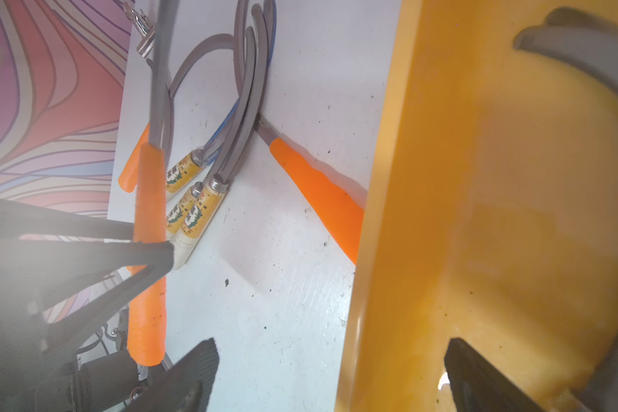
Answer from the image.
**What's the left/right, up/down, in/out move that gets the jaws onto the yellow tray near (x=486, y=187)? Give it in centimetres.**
Right: 8.0cm, up: 4.3cm, forward: 6.0cm.

